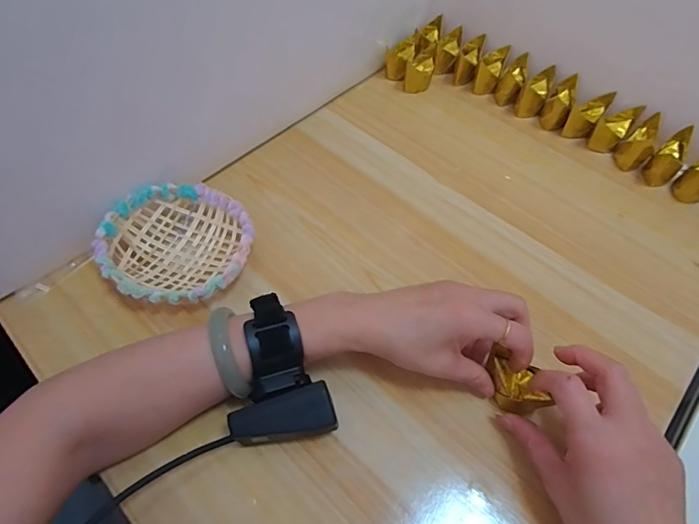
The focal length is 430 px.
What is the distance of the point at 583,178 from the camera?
0.478m

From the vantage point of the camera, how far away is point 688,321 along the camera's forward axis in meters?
0.378

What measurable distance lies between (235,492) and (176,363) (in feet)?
0.321

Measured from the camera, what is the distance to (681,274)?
1.323 ft

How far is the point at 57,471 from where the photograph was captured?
24.1 centimetres

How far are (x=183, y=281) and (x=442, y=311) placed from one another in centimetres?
22.7

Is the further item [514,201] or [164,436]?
[514,201]

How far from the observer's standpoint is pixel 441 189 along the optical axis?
17.83 inches

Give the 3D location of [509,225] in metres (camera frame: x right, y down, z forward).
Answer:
(0.161, -0.037, 0.436)

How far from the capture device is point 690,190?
45.2cm

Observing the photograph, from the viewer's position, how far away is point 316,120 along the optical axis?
0.511 meters

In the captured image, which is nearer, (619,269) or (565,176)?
(619,269)

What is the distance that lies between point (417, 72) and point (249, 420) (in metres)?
0.446

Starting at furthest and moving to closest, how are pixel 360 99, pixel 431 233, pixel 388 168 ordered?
pixel 360 99 > pixel 388 168 > pixel 431 233

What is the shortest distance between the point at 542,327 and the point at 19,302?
450 millimetres

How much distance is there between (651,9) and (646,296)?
12.79 inches

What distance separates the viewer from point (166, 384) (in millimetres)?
276

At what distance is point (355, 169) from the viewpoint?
0.466 metres

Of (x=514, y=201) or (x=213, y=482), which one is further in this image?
(x=514, y=201)

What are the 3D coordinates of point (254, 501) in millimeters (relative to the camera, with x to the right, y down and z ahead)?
(-63, 160, 288)

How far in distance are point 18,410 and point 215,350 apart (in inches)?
4.59

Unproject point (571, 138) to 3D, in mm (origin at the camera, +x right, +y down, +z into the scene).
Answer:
(261, -145, 508)

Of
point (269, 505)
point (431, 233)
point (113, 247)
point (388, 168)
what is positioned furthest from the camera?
point (388, 168)
